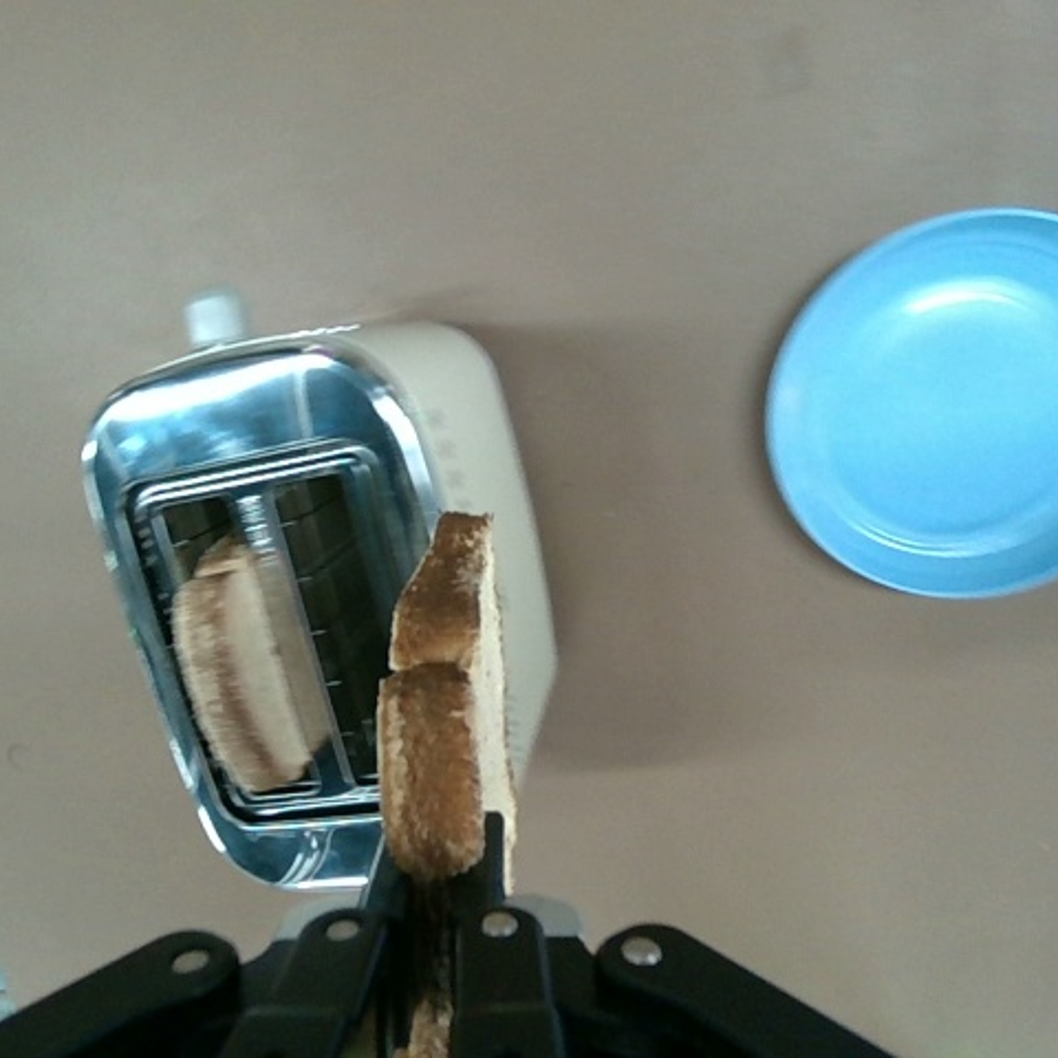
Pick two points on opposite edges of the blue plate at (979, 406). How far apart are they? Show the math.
Real size ≈ 19.9 cm
Opposite edges: (979, 212), (979, 596)
Size in pixels = 596 - 212 = 384 px
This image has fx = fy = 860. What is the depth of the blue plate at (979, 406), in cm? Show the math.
Depth = focal length · real size / size in pixels = 860 · 19.9 / 384 = 44.6 cm
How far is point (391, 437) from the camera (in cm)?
32.9
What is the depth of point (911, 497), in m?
0.466
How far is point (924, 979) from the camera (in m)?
0.557
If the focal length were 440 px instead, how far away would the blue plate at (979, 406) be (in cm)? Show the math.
Depth = focal length · real size / size in pixels = 440 · 19.9 / 384 = 22.8 cm
